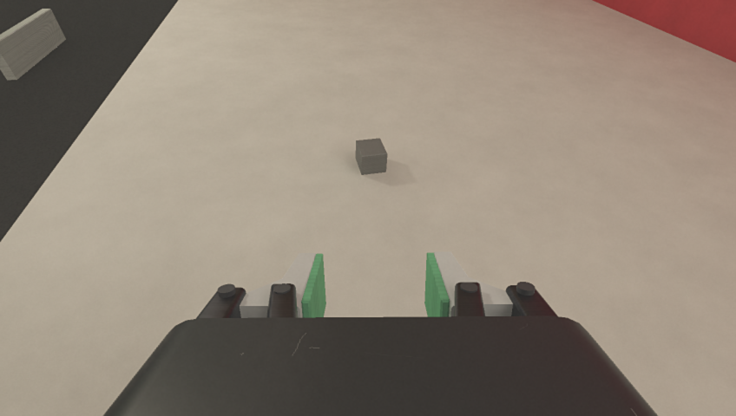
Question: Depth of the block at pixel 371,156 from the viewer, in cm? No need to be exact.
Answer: Approx. 35 cm

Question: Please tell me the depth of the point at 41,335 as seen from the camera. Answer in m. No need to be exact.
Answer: Approx. 0.24 m

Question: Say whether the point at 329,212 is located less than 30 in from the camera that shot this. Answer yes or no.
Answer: Yes

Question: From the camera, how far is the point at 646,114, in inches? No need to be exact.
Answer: Approx. 19 in

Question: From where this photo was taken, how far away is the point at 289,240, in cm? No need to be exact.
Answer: Approx. 30 cm

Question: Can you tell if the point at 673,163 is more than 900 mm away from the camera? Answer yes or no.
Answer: No

